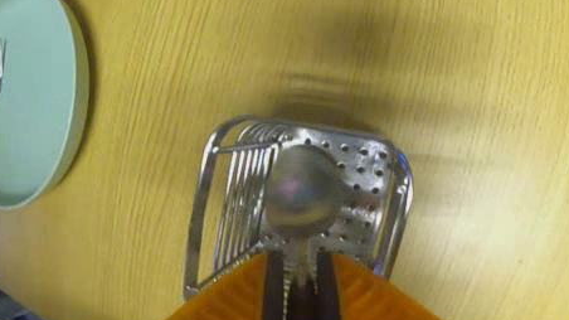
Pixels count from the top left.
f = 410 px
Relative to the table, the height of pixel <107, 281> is 0.0 cm.
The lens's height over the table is 23.6 cm.
